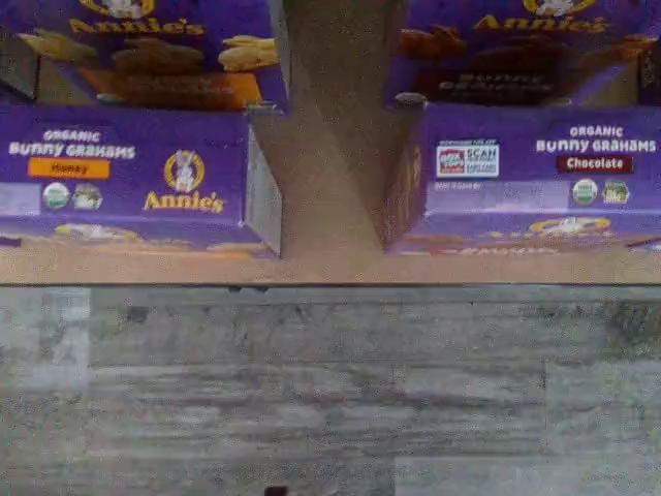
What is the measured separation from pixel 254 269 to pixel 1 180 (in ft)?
0.712

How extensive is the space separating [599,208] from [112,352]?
401 mm

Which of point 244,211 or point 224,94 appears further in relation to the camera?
point 224,94

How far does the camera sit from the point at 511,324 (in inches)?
20.42

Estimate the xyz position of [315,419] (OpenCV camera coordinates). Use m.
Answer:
(-0.020, 0.130, 0.510)

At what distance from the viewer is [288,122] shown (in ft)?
1.494

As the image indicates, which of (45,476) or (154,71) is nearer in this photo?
(154,71)

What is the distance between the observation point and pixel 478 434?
510mm

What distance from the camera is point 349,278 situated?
1.482ft

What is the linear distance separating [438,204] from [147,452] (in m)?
0.366

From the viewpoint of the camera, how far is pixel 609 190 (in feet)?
0.821

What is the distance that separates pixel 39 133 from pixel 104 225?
0.043 meters

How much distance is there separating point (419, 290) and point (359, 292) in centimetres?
5.0

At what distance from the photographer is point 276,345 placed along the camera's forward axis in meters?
0.514

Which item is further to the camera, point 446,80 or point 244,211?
point 446,80

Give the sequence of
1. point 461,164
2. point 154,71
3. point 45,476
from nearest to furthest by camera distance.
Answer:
point 461,164, point 154,71, point 45,476

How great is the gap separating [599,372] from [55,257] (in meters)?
0.433

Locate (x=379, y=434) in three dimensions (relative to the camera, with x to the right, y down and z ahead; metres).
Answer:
(0.033, 0.143, 0.509)

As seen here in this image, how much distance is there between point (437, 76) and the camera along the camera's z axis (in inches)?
15.32

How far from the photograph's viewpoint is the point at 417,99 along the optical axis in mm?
434

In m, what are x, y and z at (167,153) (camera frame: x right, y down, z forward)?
(-0.069, -0.042, 0.250)

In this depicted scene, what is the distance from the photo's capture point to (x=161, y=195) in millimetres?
249

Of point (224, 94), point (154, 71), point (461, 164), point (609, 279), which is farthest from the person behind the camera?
point (609, 279)
